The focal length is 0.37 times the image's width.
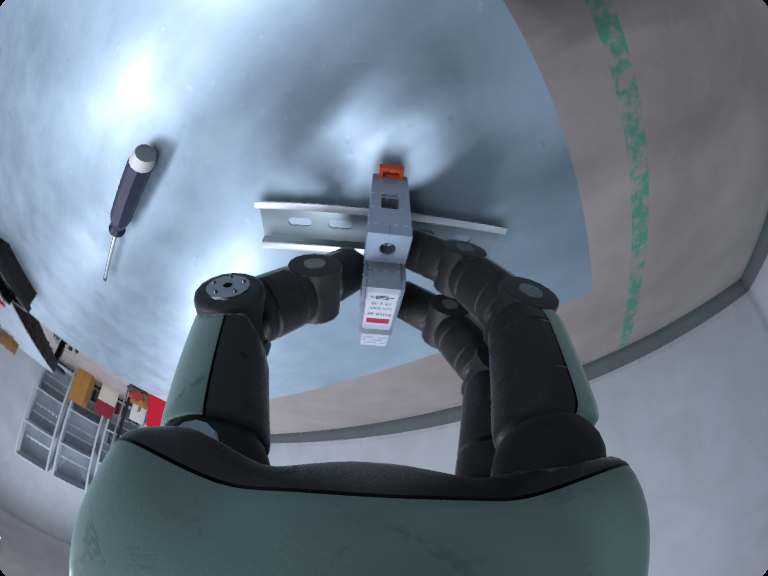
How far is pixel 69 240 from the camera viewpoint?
0.161 m

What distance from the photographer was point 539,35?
369 mm

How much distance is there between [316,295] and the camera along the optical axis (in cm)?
11.4

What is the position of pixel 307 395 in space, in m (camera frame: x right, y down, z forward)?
(-0.518, 0.728, 1.806)

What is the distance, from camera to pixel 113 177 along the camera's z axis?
0.416ft

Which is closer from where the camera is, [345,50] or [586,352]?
[345,50]

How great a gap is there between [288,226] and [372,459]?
8.030ft

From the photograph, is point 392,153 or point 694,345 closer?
point 392,153

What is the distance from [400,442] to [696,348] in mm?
2307

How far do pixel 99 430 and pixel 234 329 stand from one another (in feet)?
19.126

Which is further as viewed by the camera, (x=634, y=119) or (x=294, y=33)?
(x=634, y=119)

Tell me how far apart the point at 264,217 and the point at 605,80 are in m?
0.786

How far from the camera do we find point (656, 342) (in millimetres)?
1241

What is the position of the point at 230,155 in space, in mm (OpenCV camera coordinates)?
(-85, -73, 131)

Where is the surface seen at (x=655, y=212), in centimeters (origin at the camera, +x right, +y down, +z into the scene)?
(95.2, -26.5, 66.0)

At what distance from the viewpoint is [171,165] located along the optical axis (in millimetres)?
130

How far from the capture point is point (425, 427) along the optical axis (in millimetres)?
2017

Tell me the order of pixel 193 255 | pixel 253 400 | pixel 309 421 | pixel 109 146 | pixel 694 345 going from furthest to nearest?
pixel 309 421 > pixel 694 345 > pixel 193 255 > pixel 109 146 > pixel 253 400

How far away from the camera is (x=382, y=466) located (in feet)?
0.124

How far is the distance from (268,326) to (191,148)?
4.64 inches

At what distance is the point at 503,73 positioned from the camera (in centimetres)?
9.9

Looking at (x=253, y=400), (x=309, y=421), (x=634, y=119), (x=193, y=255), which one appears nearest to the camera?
(x=253, y=400)

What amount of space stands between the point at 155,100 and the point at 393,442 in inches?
95.99
